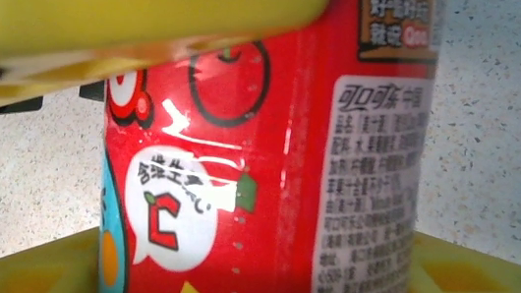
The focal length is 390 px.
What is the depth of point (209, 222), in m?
0.05
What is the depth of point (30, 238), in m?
0.34
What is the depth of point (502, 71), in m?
0.20
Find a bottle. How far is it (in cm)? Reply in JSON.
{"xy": [261, 174], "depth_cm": 4.9}
